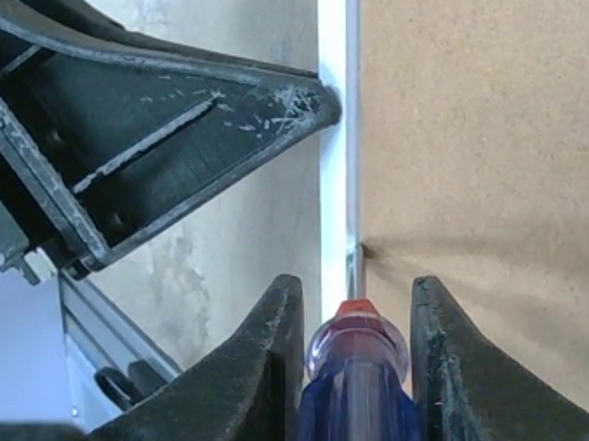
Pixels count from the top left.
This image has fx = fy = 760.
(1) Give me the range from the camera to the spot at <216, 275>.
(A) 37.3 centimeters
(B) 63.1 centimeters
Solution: (A) 37.3 centimeters
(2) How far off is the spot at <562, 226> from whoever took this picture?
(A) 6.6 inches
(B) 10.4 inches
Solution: (A) 6.6 inches
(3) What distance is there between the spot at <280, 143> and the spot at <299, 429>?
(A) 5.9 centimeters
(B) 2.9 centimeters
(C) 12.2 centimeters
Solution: (C) 12.2 centimeters
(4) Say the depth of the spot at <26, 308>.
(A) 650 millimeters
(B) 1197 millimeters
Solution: (A) 650 millimeters
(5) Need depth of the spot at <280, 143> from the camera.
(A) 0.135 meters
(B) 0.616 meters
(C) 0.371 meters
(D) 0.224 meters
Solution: (D) 0.224 meters
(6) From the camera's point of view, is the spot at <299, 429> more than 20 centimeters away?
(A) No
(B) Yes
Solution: (A) No
